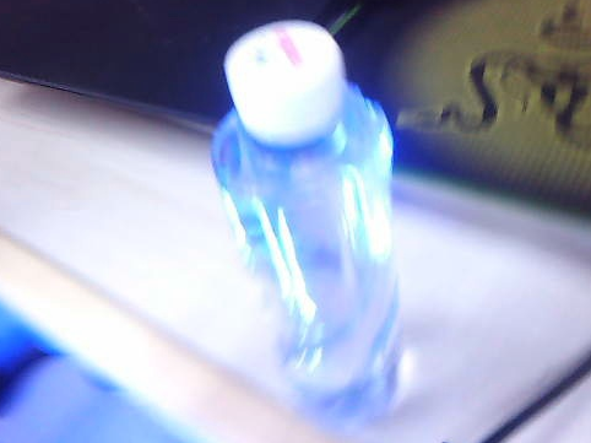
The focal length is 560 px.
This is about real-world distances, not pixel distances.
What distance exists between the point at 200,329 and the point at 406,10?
25.1 centimetres

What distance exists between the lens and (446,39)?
1.150ft

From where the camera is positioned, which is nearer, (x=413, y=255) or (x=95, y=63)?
(x=413, y=255)

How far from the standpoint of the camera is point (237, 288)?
0.324 m

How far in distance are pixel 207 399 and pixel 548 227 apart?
18.0 cm

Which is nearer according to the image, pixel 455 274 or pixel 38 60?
pixel 455 274

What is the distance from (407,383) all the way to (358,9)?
0.256 meters

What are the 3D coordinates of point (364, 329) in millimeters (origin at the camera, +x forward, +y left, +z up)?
(201, -25, -39)

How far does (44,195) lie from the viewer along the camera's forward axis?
0.409m

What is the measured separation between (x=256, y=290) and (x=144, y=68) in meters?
0.159

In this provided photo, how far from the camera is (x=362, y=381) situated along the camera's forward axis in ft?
0.759

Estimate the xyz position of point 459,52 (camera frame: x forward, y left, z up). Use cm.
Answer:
(34.0, -9.7, 10.1)

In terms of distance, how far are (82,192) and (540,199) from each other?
305 millimetres

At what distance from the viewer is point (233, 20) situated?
374 mm

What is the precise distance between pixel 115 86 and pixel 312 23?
0.423 feet

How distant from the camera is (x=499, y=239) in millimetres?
317

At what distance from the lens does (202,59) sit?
348 mm

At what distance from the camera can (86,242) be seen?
0.369 metres

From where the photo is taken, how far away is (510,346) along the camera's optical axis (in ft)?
0.895

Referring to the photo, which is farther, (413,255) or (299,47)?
(413,255)

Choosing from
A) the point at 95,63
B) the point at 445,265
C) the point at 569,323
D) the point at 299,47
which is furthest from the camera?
the point at 95,63

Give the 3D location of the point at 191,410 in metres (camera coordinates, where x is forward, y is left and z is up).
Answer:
(0.274, 0.051, -0.094)

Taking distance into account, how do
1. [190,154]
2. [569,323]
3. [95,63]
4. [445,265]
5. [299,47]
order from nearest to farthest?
[299,47]
[569,323]
[445,265]
[95,63]
[190,154]
